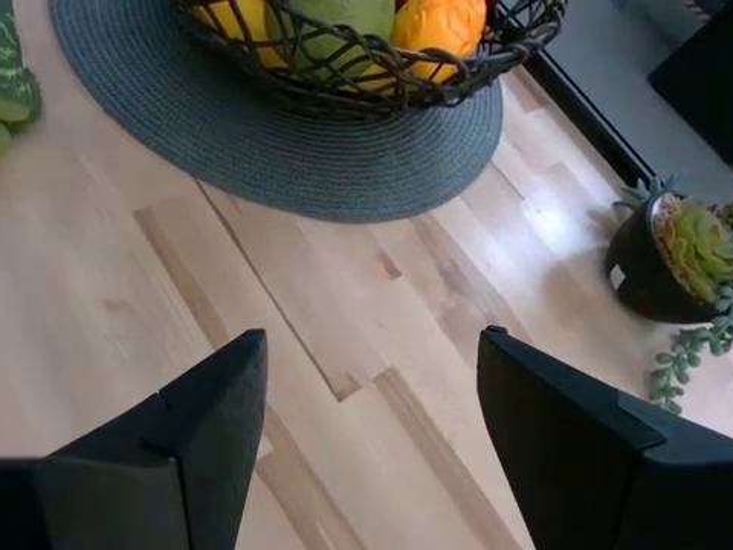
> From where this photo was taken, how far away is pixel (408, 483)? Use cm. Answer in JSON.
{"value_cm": 27.4}
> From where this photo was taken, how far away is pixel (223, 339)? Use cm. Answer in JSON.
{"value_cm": 27.2}
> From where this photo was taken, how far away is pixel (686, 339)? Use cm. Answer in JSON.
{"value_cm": 37.0}
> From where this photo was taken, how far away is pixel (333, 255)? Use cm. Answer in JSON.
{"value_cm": 32.2}
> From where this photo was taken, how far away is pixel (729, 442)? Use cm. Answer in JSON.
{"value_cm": 6.5}
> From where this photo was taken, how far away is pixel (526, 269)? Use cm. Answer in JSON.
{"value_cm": 37.8}
